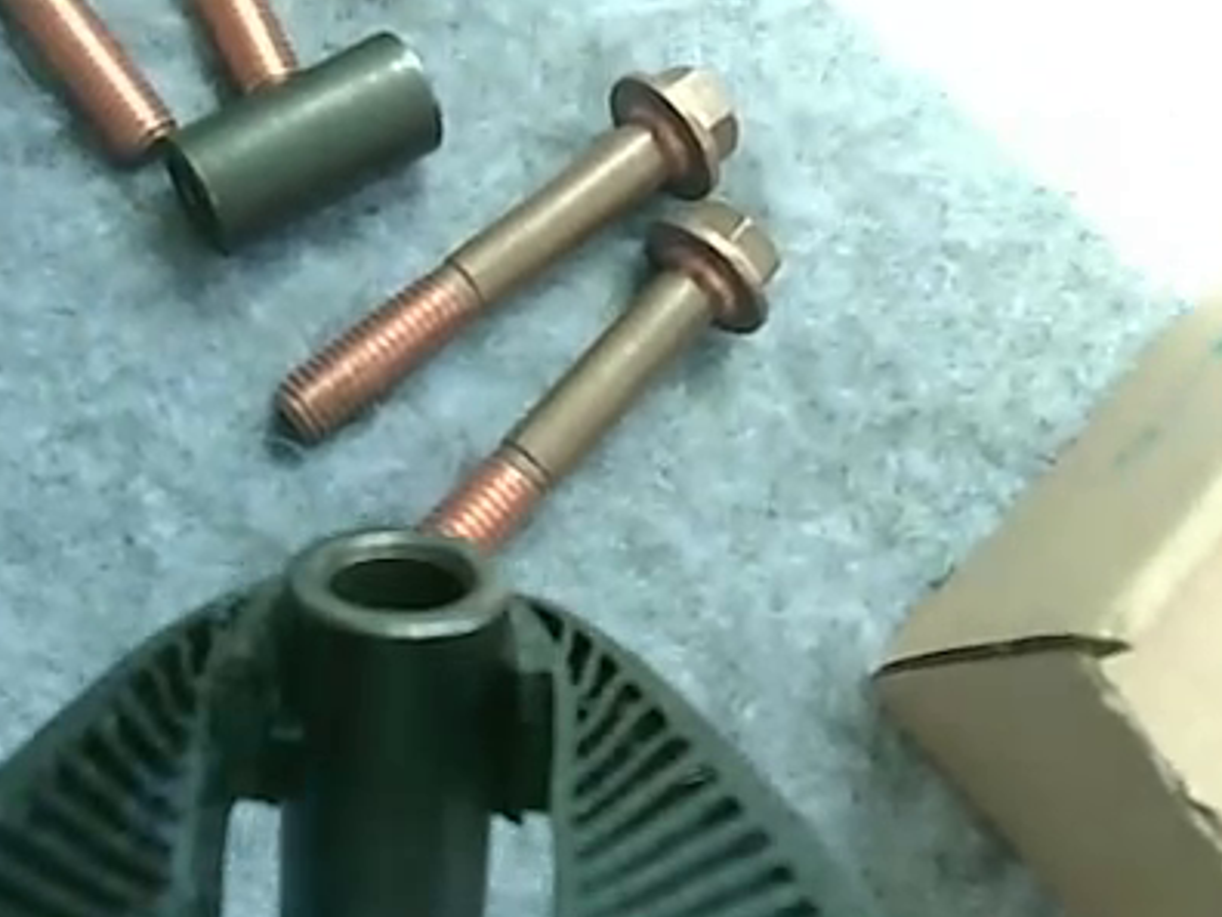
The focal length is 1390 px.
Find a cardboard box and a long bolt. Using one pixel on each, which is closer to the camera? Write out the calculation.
Cardboard box: at (1118, 671), depth ≈ 13.9 cm
Long bolt: at (671, 140), depth ≈ 19.2 cm
Comparison: 13.9 < 19.2
Closer: cardboard box
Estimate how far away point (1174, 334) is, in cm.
20.6
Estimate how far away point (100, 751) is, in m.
0.097
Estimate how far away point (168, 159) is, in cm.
18.2
